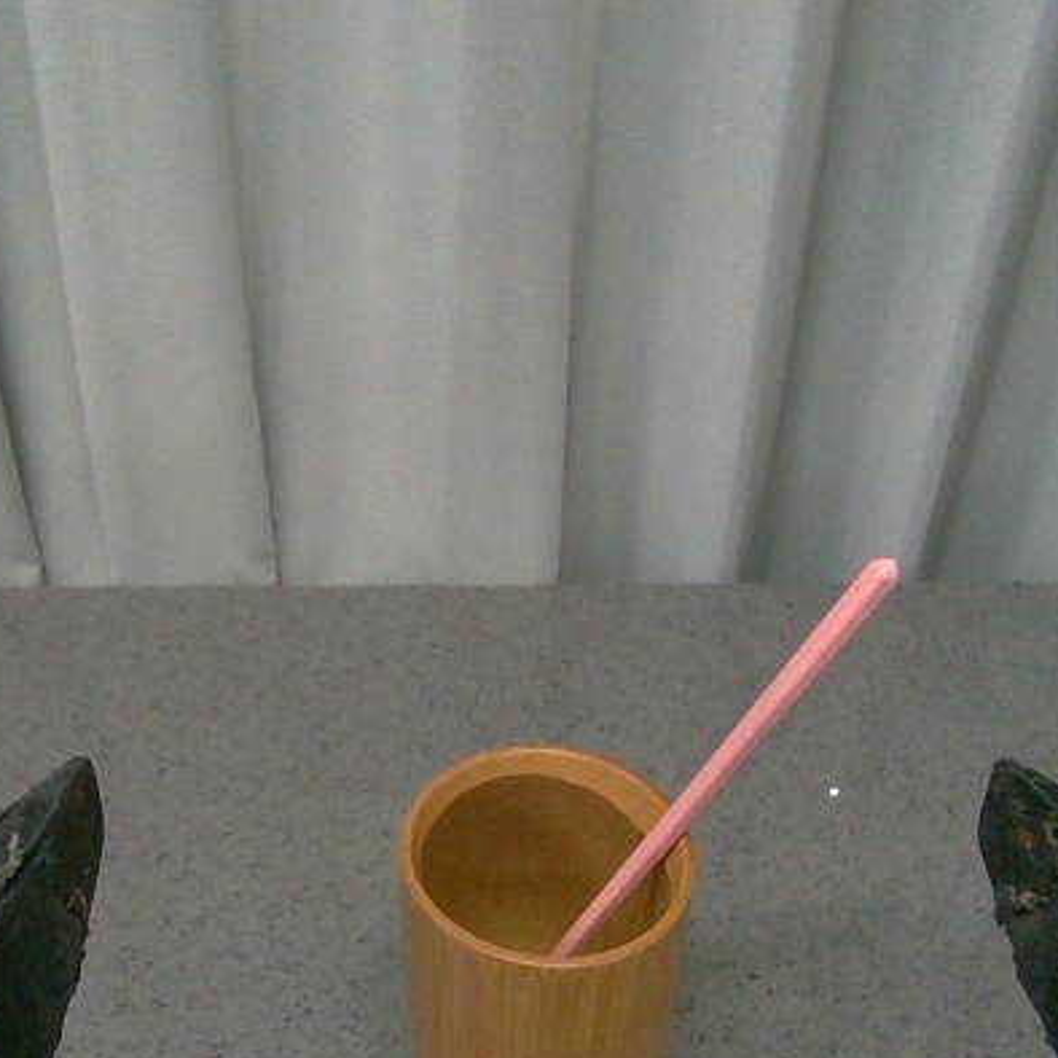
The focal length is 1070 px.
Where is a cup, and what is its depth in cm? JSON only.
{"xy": [535, 1045], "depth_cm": 28.4}
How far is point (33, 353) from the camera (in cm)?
58.5
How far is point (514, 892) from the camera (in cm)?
35.5
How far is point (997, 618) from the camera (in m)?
0.61
